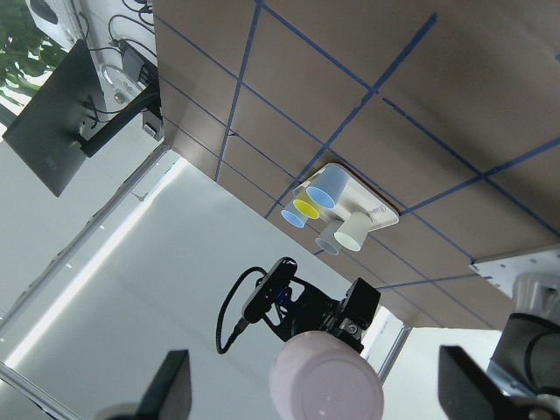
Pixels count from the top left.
Point (199, 164) appears at a camera distance of 1505 mm.
In this image, the depth of point (405, 91) is roughly 641 mm.
The distance between the lens and point (209, 247) is 2503 mm.
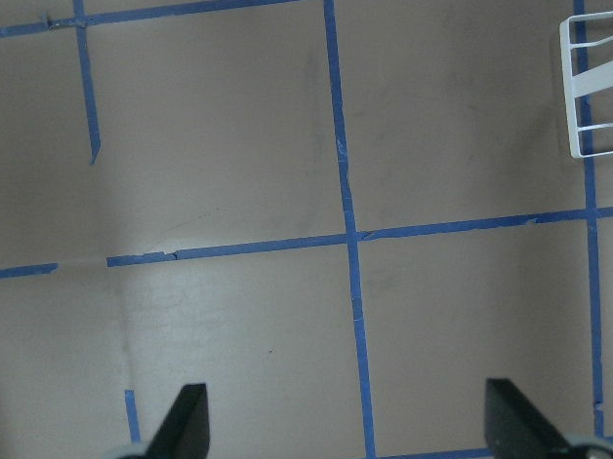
Point (44, 409) appears at a camera distance of 481 mm.
In this image, the depth of point (123, 307) is roughly 468 mm.
The distance between the lens and point (590, 104) is 432 mm.
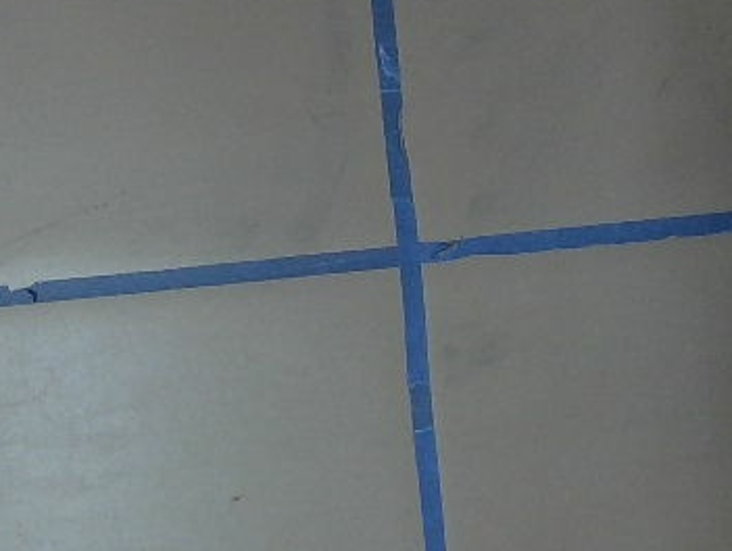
Point (612, 428) appears at a camera distance of 469 mm.
In this image, the depth of point (370, 376) is roughly 463 mm.
The distance between the lens and point (507, 28) is 442 mm.
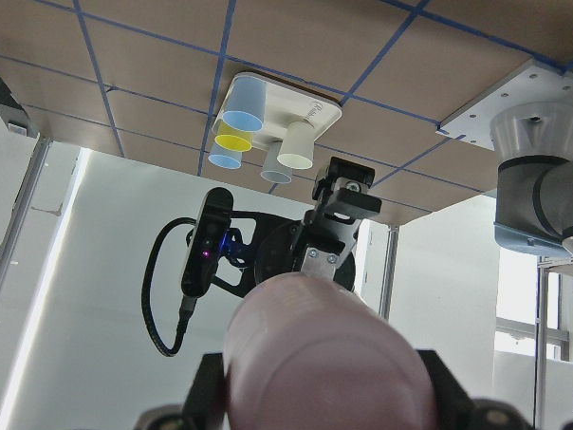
Point (389, 229) appears at a camera distance of 1609 mm.
In this image, the depth of point (317, 326) is roughly 133 mm.
The distance between the lens and point (204, 407) is 118 mm.
